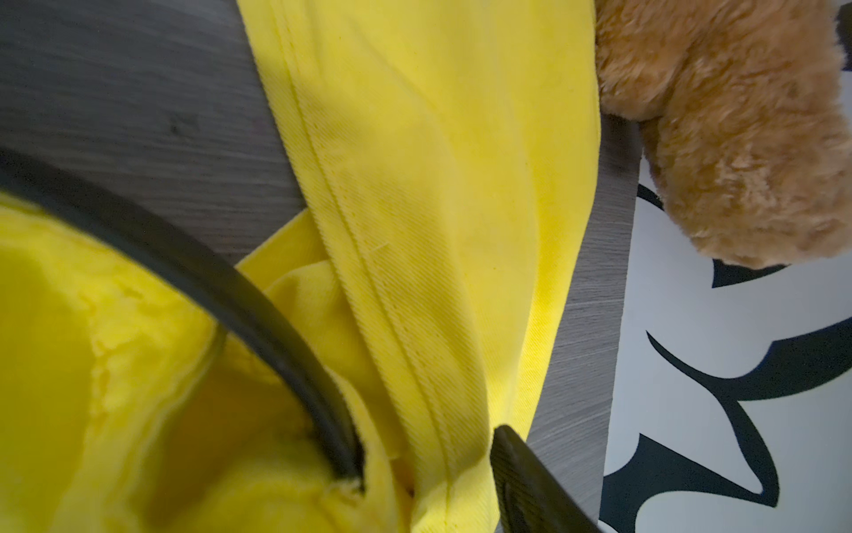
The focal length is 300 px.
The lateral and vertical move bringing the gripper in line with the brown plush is 6 inches to the right and 4 inches up.
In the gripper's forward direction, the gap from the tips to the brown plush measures 4 inches.
